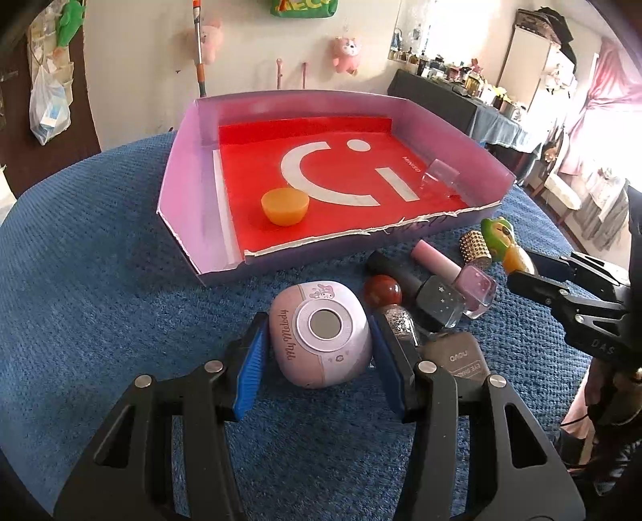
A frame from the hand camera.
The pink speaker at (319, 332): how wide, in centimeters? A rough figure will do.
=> 4 cm
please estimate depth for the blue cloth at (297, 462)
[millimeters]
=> 93 mm
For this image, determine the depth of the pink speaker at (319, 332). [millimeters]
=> 102 mm
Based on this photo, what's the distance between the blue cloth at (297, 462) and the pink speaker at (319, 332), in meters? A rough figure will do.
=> 0.07 m
